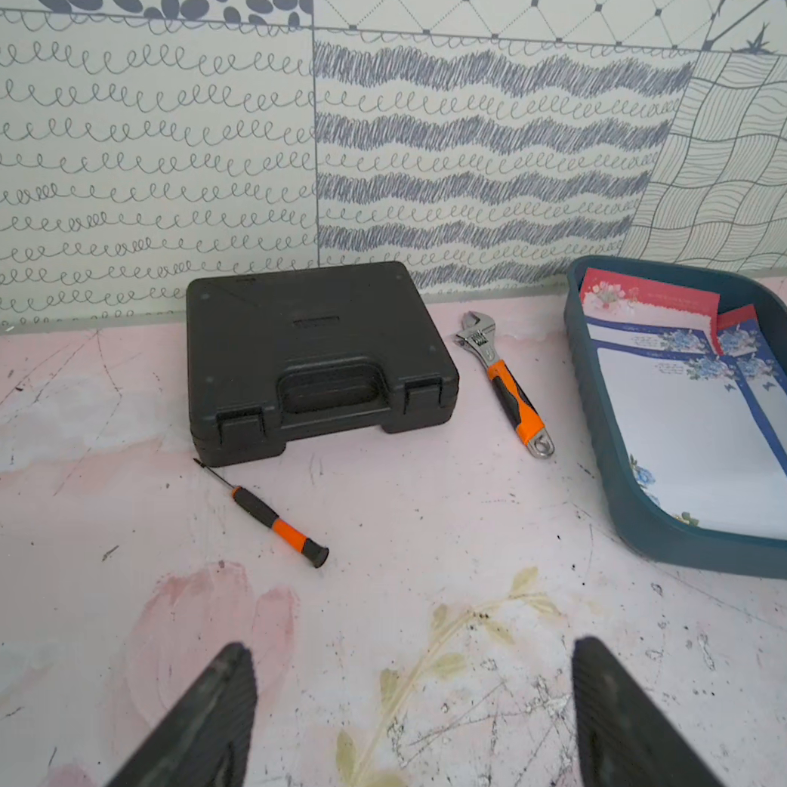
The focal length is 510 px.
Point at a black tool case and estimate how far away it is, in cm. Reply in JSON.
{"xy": [313, 350], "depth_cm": 45.1}
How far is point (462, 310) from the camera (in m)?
0.620
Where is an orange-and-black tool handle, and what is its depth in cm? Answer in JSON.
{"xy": [248, 501], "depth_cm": 40.3}
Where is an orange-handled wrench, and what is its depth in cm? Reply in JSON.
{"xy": [479, 325], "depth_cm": 58.5}
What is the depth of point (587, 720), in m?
0.088
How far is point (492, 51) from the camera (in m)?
0.488
